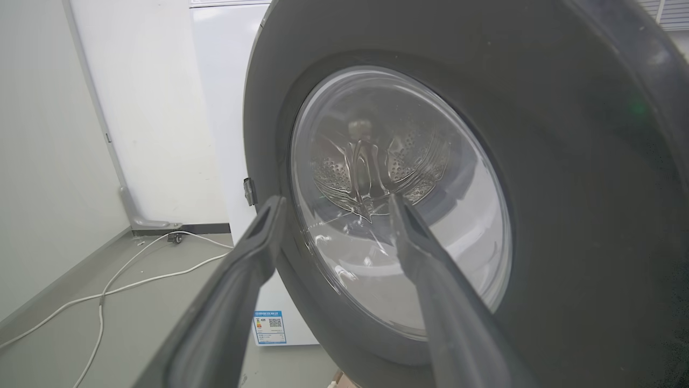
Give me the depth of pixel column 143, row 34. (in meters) 0.884m.
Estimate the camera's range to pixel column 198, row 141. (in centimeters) Approximately 103.6cm.
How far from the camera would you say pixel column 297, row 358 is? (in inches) Looks like 25.1in.
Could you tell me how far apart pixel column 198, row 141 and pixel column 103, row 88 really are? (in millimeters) 392mm or so.
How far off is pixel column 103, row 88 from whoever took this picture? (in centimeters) 95.7cm or so.
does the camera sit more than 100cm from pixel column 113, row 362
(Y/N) N
